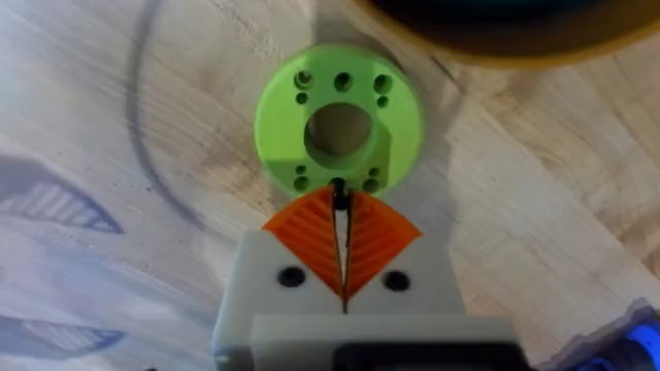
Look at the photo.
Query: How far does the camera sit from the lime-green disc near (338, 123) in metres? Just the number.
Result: 0.208
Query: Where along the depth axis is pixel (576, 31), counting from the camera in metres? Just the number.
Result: 0.114
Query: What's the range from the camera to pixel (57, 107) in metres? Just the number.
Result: 0.202
